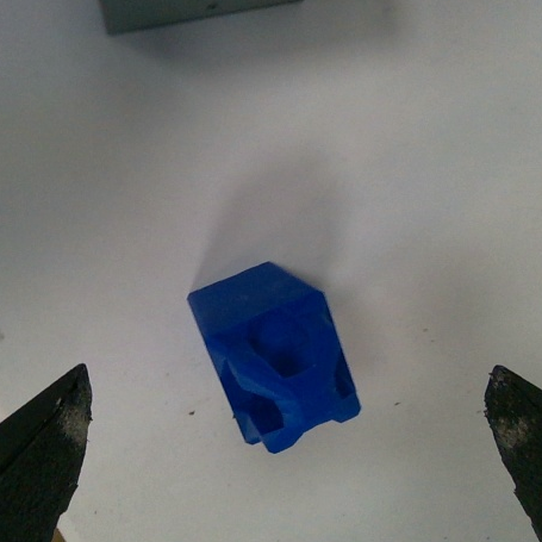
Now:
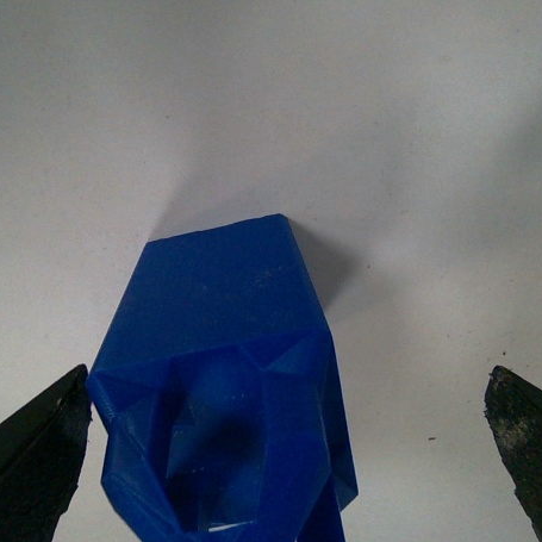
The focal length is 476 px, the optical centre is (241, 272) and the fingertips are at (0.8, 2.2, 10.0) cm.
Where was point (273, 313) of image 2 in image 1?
[291, 296]
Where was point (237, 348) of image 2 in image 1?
[280, 308]
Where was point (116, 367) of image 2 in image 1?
[220, 330]
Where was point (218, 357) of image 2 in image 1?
[271, 315]
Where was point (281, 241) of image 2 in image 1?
[276, 270]
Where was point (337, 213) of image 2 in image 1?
[303, 255]
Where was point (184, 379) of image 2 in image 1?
[255, 333]
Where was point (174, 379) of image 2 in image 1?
[252, 333]
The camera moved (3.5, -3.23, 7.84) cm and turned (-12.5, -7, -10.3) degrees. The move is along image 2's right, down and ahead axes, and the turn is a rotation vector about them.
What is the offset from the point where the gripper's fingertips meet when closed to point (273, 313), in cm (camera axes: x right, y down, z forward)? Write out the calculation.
Match in image 1: (291, 296)
Lens distortion: small
Without the rotation = (291, 296) rotated by (12.5, 7, 10.3) degrees = (356, 206)
Disparity in y = 206 - 313 = -107 px
Pixels from centre = 206 - 272 = -66 px
Depth = (focal length * move down - pixels from centre * move ahead) / disparity = (476 * (-3.23) - (-66) * 7.84) / (-107) = (-1537.48 - (-517.44)) / (-107) = -1020.04 / (-107) = 9.5 cm
Right of the camera = (x - centre x) * depth / focal length = (273 - 241) * 9.5 / 476 = 0.6 cm
Down from the camera = (y - centre y) * depth / focal length = (313 - 272) * 9.5 / 476 = 0.8 cm
From the fingertips = (right, down, depth) - fingertips = (0.6, 0.8, 9.5) - (0.8, 2.2, 10.0) = (-0.2, -1.4, -0.5) cm
Between the fingers? maybe
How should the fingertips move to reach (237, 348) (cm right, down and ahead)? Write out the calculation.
Match in image 1: (280, 308)
Lens distortion: small
Without the rotation = (280, 308) rotated by (12.5, 7, 10.3) degrees = (342, 216)
Disparity in y = 216 - 348 = -132 px
Pixels from centre = 216 - 272 = -56 px
Depth = (focal length * move down - pixels from centre * move ahead) / disparity = (476 * (-3.23) - (-56) * 7.84) / (-132) = (-1537.48 - (-439.04)) / (-132) = -1098.44 / (-132) = 8.3 cm
Right of the camera = (x - centre x) * depth / focal length = (237 - 241) * 8.3 / 476 = -0.1 cm
Down from the camera = (y - centre y) * depth / focal length = (348 - 272) * 8.3 / 476 = 1.3 cm
From the fingertips = (right, down, depth) - fingertips = (-0.1, 1.3, 8.3) - (0.8, 2.2, 10.0) = (-0.9, -0.9, -1.7) cm
Between the fingers? maybe
